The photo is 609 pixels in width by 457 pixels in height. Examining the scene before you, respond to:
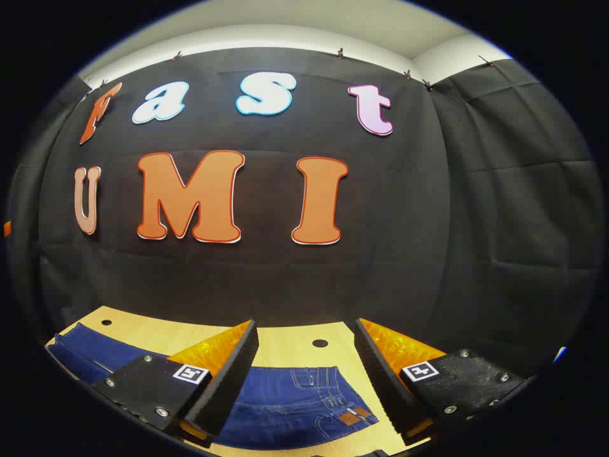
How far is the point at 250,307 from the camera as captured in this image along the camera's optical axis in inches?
24.14

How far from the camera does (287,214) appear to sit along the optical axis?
0.594 m

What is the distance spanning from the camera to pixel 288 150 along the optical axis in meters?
0.594

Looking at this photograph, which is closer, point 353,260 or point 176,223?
point 176,223

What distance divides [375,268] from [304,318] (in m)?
0.327

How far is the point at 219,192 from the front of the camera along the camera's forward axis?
53.6cm

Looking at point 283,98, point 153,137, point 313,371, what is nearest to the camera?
point 313,371

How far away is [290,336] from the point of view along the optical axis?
596mm

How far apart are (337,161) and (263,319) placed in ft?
2.141

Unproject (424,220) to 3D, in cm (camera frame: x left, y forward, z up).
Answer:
(-43.0, 63.8, 3.5)

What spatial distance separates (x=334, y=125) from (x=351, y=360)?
0.880 metres

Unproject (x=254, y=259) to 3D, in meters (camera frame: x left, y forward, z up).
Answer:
(0.149, 0.590, -0.107)

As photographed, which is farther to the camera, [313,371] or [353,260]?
[353,260]

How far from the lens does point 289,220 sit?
59.8 centimetres

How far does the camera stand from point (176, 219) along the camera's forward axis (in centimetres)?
51.4

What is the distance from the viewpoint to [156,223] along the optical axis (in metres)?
0.501

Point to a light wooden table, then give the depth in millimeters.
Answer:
(287, 346), 534 millimeters

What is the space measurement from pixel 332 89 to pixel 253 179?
2.021 ft
